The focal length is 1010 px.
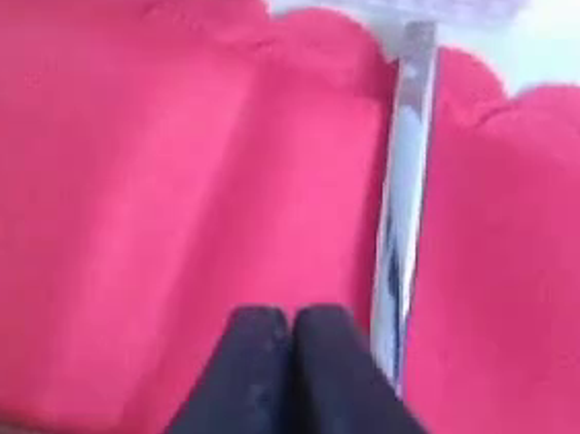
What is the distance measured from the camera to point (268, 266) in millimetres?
282

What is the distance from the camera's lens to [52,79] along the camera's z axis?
0.30m

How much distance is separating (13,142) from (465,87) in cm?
13.3

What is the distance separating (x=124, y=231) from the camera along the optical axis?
11.41 inches

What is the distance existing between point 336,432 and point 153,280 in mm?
201

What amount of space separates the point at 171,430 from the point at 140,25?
22.7 centimetres

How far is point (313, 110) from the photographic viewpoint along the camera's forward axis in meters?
0.29

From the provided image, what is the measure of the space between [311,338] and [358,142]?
18.2cm

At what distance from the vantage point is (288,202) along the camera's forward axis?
0.933ft

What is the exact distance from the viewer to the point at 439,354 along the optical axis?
0.27 metres

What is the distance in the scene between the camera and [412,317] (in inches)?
10.83

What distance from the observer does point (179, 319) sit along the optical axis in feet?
0.93

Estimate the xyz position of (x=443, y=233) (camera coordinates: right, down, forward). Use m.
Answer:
(0.042, 0.004, 0.278)

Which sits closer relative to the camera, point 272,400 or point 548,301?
point 272,400

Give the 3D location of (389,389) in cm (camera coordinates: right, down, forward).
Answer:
(0.9, 1.6, 9.8)

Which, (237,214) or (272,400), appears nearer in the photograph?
(272,400)

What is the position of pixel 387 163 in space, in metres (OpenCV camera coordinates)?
(0.027, -0.015, 0.281)

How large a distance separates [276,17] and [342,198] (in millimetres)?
60

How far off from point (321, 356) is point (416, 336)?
0.572ft

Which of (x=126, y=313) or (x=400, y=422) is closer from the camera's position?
(x=400, y=422)

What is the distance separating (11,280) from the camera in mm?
292
